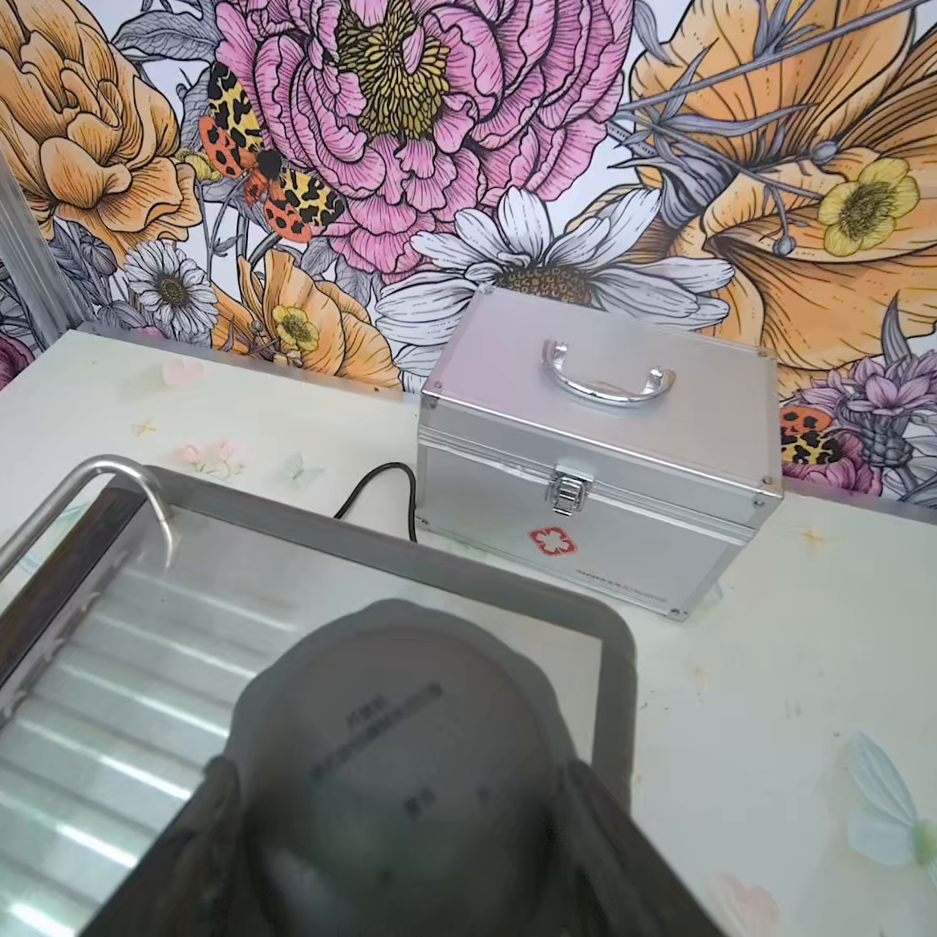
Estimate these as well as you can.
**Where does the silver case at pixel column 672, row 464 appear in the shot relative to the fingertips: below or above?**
above

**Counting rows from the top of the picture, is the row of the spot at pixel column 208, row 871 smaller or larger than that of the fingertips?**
larger

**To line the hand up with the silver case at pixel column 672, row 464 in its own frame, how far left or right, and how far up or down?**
right: 18.8 cm and down: 7.2 cm

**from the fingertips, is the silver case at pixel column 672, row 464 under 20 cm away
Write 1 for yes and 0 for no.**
0

